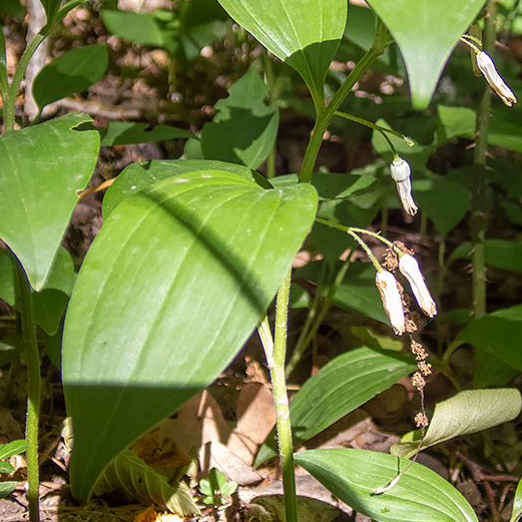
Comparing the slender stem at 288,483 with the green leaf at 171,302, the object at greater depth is the slender stem.
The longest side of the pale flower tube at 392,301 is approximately 2.0 cm.
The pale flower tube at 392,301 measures 0.6 cm across.
